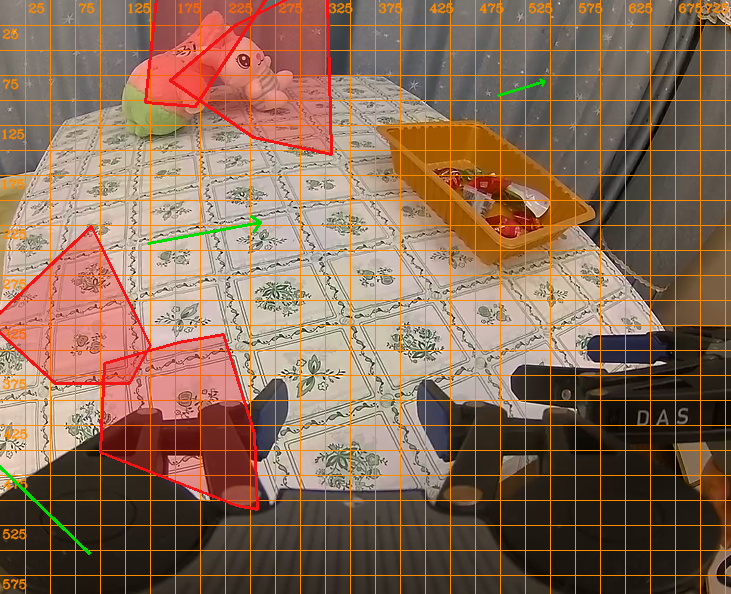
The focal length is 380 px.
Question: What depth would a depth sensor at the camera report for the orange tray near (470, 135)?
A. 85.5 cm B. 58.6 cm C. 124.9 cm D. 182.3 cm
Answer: B.

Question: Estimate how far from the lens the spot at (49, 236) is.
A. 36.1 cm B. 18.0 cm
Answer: A.

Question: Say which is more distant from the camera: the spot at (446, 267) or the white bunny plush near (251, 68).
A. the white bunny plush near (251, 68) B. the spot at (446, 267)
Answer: A.

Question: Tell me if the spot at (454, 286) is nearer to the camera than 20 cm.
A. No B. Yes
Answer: A.

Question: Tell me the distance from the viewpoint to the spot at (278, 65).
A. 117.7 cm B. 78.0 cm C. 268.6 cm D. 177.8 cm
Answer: B.

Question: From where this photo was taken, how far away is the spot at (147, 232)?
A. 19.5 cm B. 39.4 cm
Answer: B.

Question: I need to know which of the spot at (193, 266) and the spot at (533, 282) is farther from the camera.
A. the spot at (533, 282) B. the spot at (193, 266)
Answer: A.

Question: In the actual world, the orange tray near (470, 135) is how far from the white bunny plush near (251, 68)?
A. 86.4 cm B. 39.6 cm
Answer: B.

